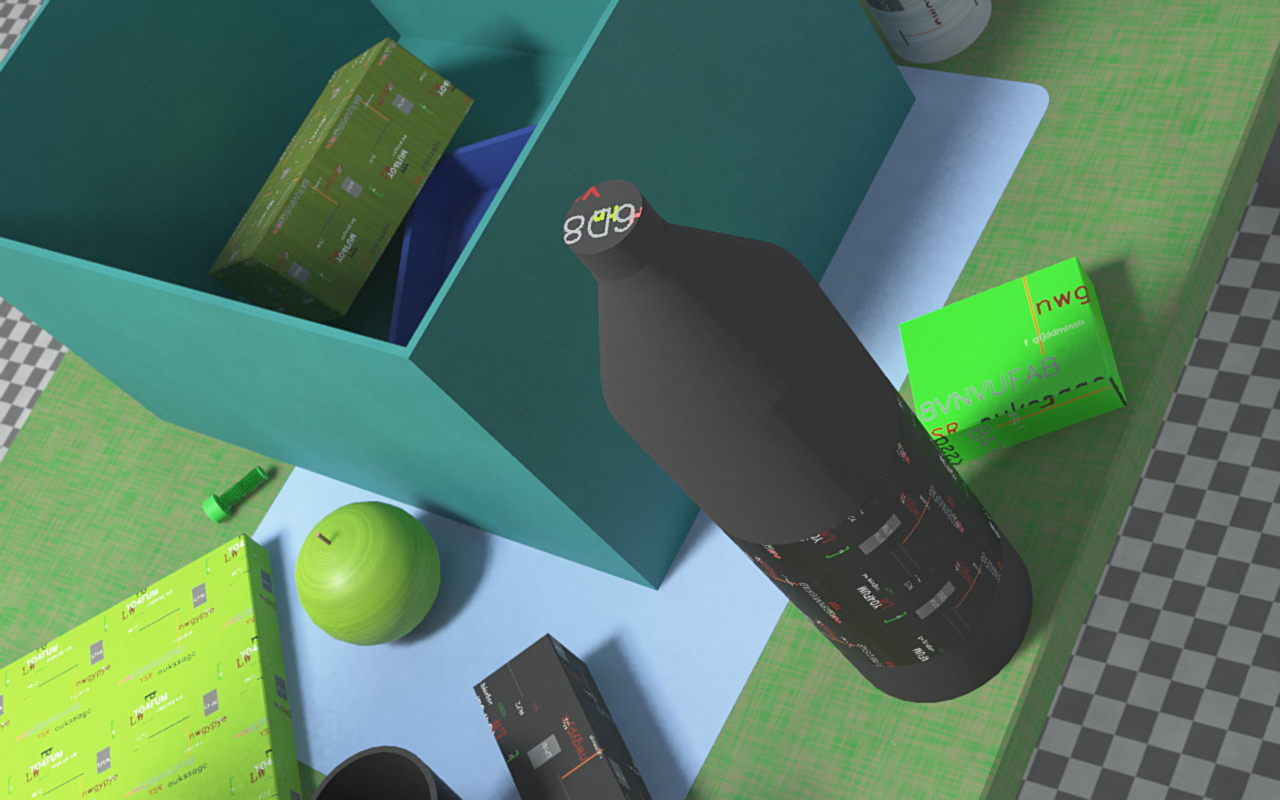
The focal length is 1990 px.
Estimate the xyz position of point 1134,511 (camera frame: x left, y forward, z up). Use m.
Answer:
(-0.474, 1.906, -0.107)

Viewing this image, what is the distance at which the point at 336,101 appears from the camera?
1146 mm

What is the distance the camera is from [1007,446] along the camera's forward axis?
912 mm

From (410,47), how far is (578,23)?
171 mm

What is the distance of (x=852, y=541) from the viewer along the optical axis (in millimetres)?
755

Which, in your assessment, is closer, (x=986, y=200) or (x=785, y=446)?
(x=785, y=446)

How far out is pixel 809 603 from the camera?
80.0 centimetres

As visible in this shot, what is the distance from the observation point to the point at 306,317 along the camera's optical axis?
1.147 m

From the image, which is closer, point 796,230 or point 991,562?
point 991,562

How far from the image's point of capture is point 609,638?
96.7 cm

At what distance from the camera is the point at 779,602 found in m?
0.930

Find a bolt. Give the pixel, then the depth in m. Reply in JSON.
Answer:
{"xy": [233, 495], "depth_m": 1.135}

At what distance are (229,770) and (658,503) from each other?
0.866 ft

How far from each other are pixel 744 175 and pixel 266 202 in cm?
32.7

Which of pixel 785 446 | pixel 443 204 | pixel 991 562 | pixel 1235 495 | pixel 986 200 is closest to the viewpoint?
pixel 785 446

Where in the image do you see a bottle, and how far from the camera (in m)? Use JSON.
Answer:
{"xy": [799, 447], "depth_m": 0.708}

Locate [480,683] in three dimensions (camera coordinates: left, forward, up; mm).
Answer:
(76, 941, -134)

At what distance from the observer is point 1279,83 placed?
3.154 ft

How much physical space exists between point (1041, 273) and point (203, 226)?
0.536 m
